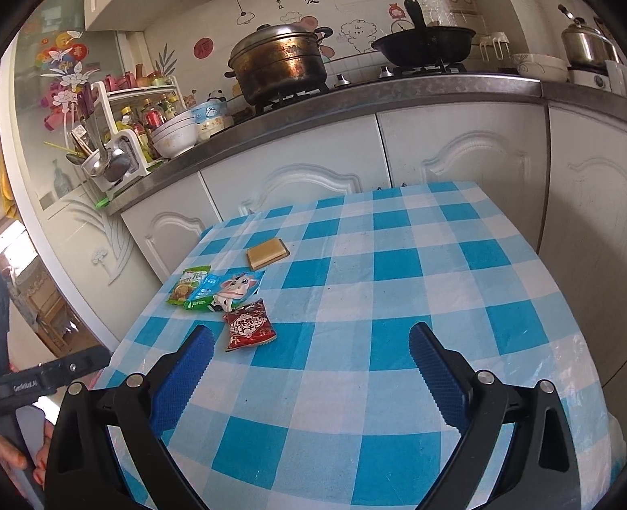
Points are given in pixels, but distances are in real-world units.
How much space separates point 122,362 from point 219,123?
0.68 m

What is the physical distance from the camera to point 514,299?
0.18m

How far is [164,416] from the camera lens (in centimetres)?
5.9

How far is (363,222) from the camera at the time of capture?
386 mm

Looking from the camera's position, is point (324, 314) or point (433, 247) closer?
point (324, 314)

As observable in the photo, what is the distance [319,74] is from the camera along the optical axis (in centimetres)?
54.4

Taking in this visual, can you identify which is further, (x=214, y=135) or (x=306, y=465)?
(x=214, y=135)

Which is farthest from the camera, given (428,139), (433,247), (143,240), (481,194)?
(143,240)

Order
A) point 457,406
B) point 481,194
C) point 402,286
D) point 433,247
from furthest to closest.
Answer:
1. point 481,194
2. point 433,247
3. point 402,286
4. point 457,406

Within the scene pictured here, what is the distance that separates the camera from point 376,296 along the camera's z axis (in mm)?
250

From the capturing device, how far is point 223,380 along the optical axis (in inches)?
8.21

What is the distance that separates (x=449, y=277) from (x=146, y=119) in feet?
2.90

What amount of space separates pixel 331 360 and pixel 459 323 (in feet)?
0.39

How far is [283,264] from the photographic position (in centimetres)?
34.9

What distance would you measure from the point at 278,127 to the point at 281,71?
234 mm

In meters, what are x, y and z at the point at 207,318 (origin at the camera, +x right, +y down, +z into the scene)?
(-0.136, 0.081, 0.294)

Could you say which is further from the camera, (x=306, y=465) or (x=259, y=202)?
(x=259, y=202)

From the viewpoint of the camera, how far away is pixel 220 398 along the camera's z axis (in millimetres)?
192

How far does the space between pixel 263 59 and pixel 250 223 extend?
429 millimetres

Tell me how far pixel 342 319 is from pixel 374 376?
73 millimetres

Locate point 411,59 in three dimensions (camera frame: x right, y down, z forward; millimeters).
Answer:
(256, -515, 466)

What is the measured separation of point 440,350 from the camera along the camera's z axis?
8.2cm

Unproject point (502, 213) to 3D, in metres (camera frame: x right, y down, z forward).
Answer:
(0.289, -0.064, 0.297)
